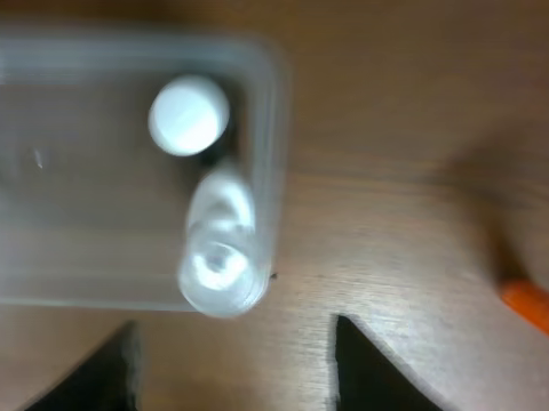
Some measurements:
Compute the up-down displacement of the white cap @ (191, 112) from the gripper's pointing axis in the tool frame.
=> up by 4.1 centimetres
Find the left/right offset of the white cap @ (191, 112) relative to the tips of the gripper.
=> left by 1.3 centimetres
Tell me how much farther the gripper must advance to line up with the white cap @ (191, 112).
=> 8.8 centimetres
